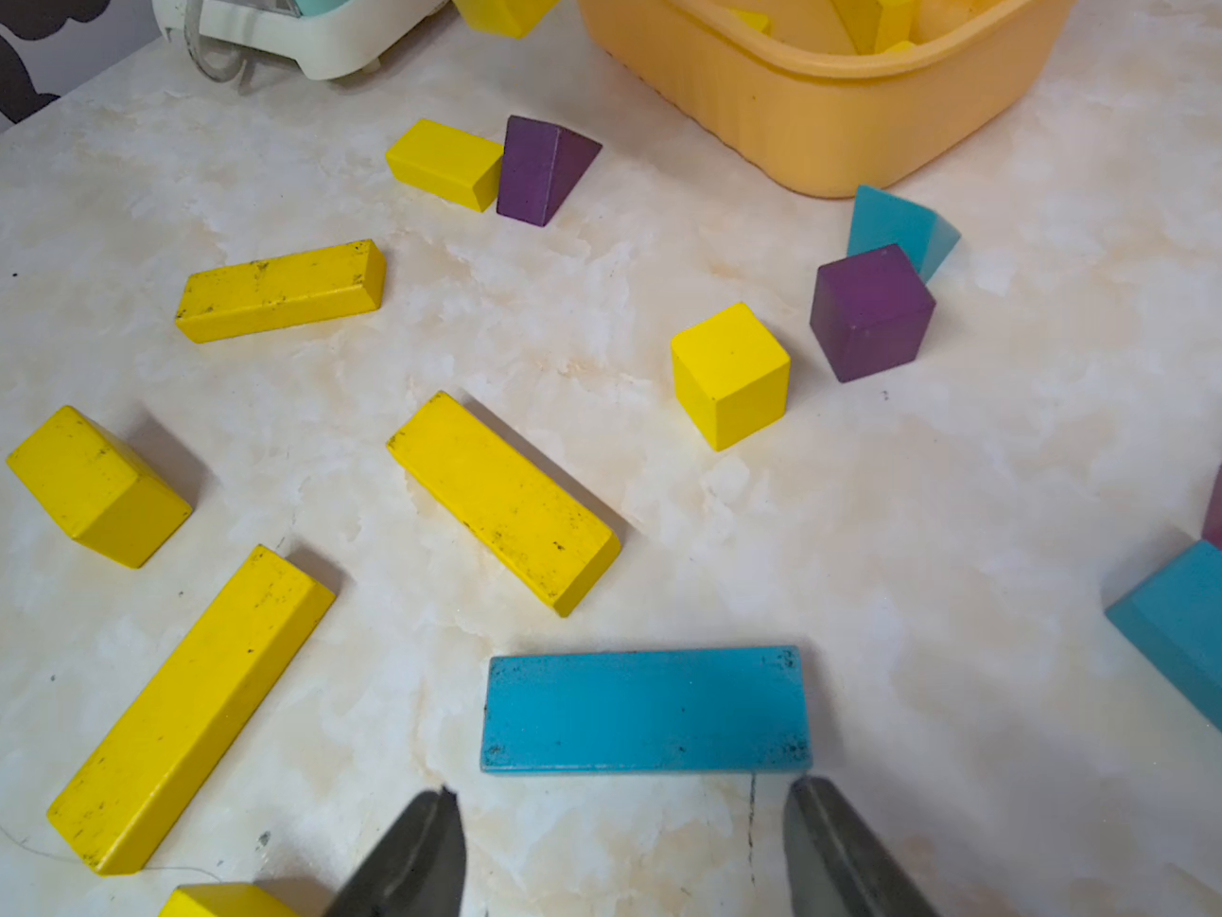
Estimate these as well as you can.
* **width of the small block at pixel x=145, y=771 in scene:** 3.2 centimetres
* **real distance the yellow cube at pixel x=107, y=499 to the small block at pixel x=145, y=771:** 9.0 centimetres
* **farther from camera (the yellow cube at pixel x=107, y=499 vs the small block at pixel x=145, y=771):** The yellow cube
* **object length the yellow cube at pixel x=107, y=499:** 6.2 centimetres
